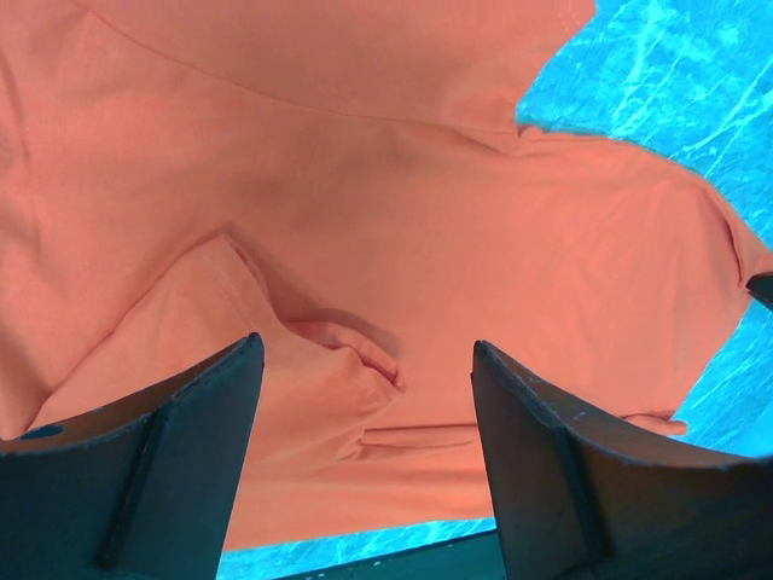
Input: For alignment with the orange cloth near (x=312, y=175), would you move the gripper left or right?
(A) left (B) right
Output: (A)
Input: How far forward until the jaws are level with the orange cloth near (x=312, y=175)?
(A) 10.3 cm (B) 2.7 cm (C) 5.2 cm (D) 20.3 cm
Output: (A)
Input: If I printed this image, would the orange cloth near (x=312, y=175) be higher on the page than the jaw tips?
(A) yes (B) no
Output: (A)
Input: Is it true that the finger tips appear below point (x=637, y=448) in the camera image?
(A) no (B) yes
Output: (A)
